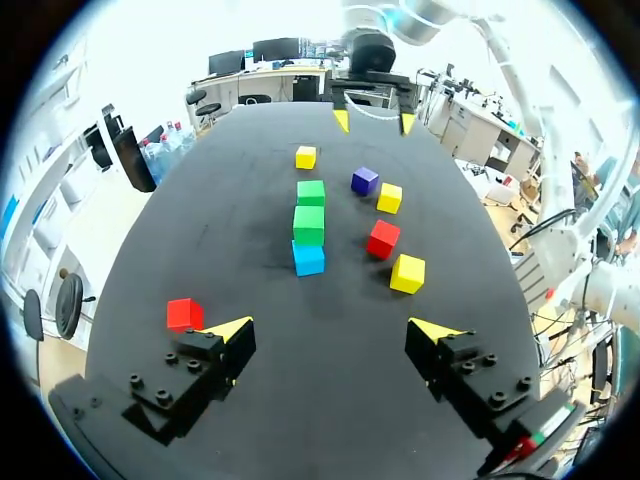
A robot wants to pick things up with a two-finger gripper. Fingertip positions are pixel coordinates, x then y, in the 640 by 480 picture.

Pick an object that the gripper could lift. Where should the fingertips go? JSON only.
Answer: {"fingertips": [[373, 272], [432, 283]]}

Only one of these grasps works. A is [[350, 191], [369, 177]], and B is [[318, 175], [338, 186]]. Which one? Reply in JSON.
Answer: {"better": "A", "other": "misses"}

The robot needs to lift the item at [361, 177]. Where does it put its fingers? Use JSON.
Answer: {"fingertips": [[345, 190], [381, 182]]}

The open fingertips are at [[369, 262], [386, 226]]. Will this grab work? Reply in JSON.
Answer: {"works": true}

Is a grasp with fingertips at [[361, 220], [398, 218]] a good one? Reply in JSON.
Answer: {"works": false, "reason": "misses"}

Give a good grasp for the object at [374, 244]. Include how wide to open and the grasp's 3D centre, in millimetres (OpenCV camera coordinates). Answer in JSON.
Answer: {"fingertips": [[362, 235], [399, 252]], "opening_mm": 52, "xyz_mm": [65, -1, 260]}

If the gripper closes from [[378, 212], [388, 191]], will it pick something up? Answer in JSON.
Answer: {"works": true}

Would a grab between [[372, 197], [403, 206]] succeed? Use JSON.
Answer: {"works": true}

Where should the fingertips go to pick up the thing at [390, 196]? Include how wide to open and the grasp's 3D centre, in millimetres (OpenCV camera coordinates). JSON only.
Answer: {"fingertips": [[371, 198], [403, 207]], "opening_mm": 51, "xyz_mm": [88, -64, 308]}

